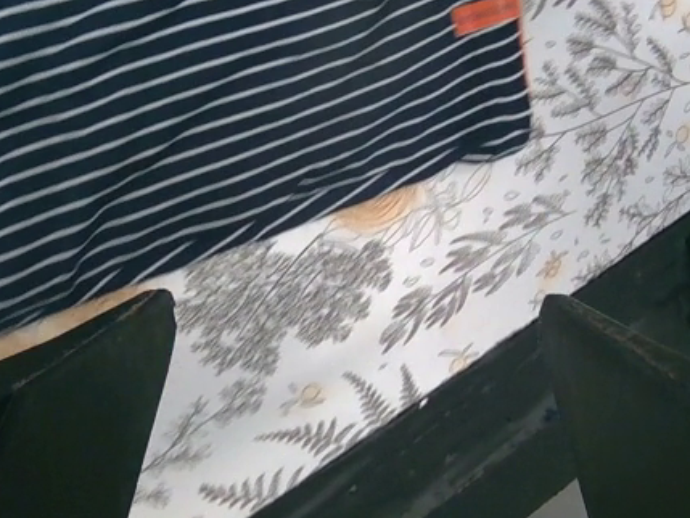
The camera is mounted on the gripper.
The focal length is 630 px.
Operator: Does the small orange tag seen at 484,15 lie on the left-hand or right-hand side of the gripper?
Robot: right
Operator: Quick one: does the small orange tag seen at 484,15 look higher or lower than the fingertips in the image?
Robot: higher
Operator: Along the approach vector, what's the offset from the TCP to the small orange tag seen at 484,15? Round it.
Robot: 5 inches
